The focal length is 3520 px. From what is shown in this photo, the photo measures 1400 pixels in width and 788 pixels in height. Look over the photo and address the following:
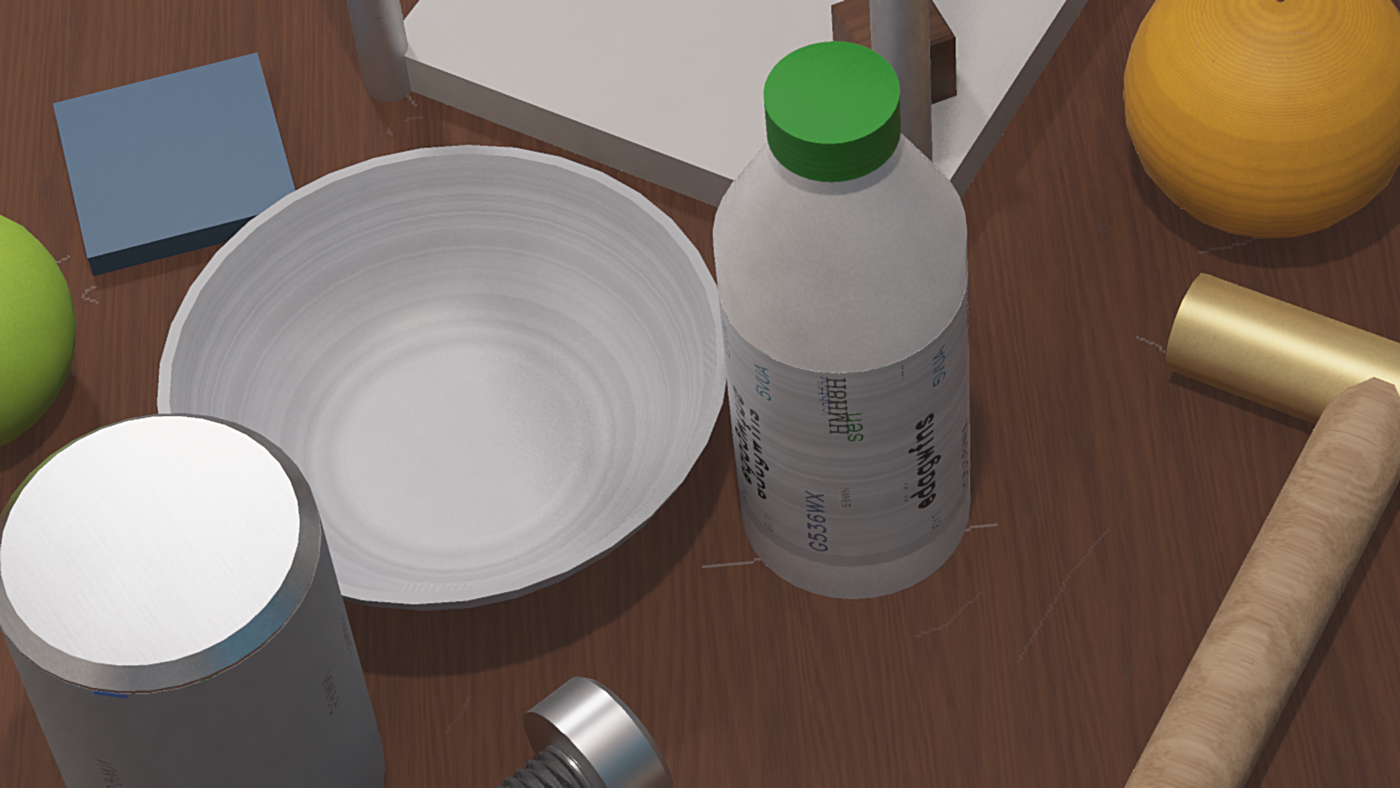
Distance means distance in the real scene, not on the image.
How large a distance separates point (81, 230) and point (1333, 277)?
33.8cm

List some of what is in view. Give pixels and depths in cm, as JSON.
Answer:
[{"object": "tile", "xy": [172, 162], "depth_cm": 97.3}, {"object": "bowl", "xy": [461, 365], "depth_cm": 92.9}]

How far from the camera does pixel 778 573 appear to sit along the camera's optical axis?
0.886m

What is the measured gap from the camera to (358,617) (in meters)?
0.888

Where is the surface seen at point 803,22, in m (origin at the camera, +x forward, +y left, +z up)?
(0.979, -0.029, 0.103)

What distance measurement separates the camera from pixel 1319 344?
88.6 centimetres

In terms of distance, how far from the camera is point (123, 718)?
2.501 ft

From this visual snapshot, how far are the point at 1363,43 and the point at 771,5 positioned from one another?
0.175 metres

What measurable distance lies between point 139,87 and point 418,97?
7.8cm

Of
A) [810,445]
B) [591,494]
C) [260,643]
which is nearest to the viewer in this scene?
[260,643]

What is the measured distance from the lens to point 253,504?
0.775 metres

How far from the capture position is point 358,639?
88.4cm

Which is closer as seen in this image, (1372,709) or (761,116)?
(1372,709)

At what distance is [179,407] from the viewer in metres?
0.887

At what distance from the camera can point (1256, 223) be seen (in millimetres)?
911

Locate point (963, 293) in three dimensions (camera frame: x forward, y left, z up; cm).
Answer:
(81.6, -6.1, 2.3)

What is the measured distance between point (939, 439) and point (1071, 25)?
0.194m

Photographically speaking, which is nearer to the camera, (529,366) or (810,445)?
(810,445)
